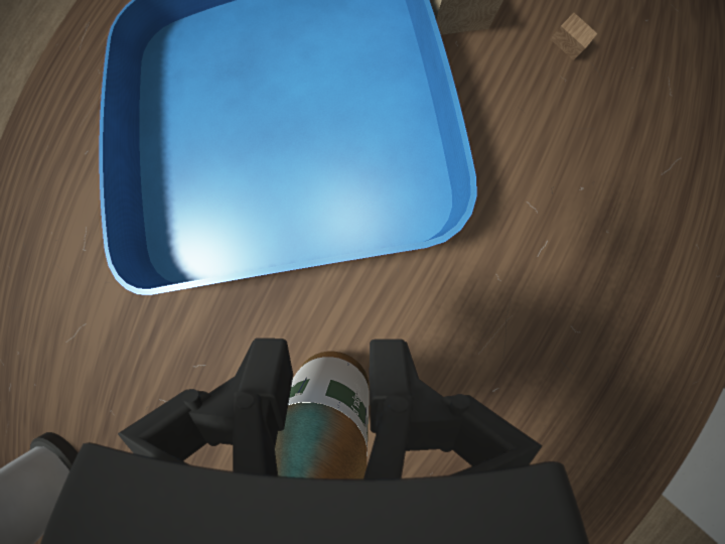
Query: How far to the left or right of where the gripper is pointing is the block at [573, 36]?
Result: 17.5 centimetres to the right
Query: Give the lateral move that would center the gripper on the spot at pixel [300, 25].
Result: 3.7 centimetres to the left
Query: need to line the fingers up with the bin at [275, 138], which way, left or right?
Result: left
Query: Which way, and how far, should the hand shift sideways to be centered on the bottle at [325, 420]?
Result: 0.5 centimetres to the left
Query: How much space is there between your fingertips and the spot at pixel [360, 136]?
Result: ~17.3 centimetres
